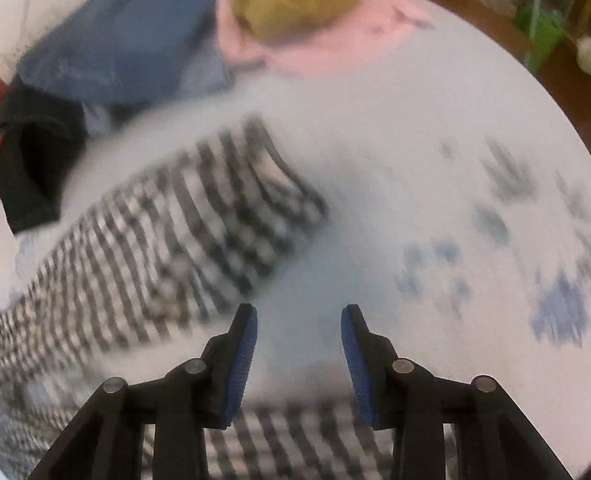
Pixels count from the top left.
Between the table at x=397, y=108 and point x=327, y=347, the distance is 0.202 meters.
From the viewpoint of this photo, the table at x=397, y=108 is 0.218 meters away.
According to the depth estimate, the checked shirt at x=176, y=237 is 0.221 meters from the camera.
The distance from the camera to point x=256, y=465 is 0.161 meters.
